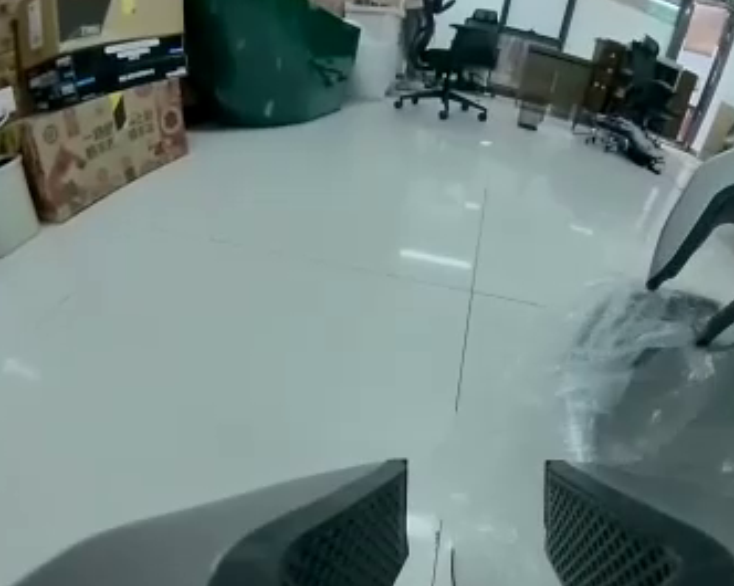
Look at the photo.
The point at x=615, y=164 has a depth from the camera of 1719 millimetres.
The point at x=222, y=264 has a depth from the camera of 721 millimetres.
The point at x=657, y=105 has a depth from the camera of 2287 millimetres.
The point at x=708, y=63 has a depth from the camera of 2611 millimetres.
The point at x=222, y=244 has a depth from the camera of 784 millimetres.
